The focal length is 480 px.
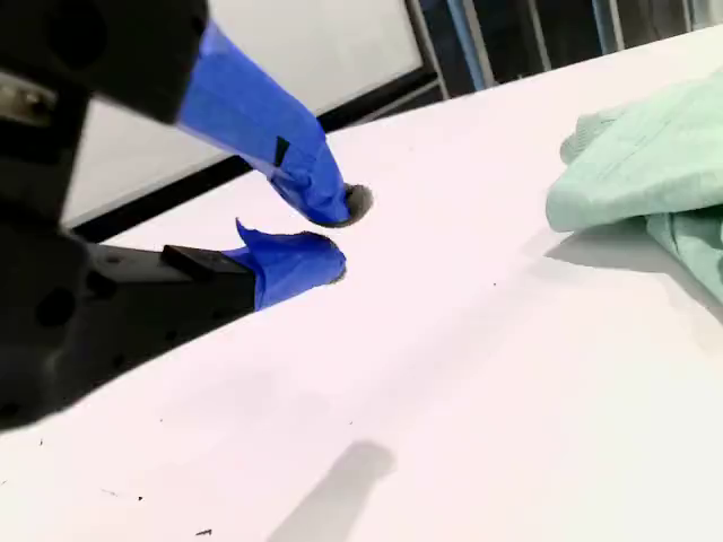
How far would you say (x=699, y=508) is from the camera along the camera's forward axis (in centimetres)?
8.5

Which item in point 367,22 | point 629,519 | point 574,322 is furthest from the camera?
point 367,22

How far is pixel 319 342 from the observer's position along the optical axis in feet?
0.662

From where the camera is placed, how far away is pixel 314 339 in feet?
0.677

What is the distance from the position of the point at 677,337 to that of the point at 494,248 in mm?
102

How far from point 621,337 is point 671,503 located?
53 millimetres

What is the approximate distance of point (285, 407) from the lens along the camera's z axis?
0.166 meters

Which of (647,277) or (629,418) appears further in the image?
(647,277)

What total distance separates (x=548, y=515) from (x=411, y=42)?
4.064 ft

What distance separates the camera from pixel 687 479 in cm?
9.0

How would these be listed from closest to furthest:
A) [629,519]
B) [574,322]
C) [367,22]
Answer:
1. [629,519]
2. [574,322]
3. [367,22]

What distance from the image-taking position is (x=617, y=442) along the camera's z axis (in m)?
0.103

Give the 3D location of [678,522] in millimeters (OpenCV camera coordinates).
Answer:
(49, 48, 84)

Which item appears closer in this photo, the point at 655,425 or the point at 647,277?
the point at 655,425

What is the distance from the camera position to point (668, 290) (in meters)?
0.143

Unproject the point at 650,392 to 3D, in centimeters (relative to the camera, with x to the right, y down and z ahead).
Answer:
(5.9, 3.3, 11.2)

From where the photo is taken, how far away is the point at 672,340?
0.407ft

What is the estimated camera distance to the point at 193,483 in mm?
148

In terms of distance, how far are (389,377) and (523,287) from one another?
61mm

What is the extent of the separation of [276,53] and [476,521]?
1070mm

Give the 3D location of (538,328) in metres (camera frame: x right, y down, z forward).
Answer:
(0.047, 0.023, 0.151)

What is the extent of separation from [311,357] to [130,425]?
8.1cm

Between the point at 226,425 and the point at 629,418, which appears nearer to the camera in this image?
the point at 629,418
